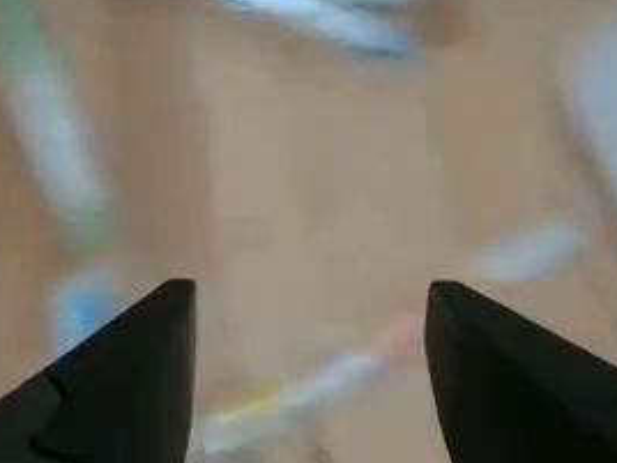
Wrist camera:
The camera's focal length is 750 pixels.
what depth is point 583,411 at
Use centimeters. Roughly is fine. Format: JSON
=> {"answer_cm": 7}
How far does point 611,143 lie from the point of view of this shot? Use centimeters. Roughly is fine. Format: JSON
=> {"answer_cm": 31}
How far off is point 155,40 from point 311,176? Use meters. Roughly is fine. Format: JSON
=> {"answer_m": 0.07}
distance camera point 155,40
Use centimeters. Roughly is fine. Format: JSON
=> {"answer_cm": 26}
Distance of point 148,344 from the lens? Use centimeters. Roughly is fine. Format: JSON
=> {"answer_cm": 8}
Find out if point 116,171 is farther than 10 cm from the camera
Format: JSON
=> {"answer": true}
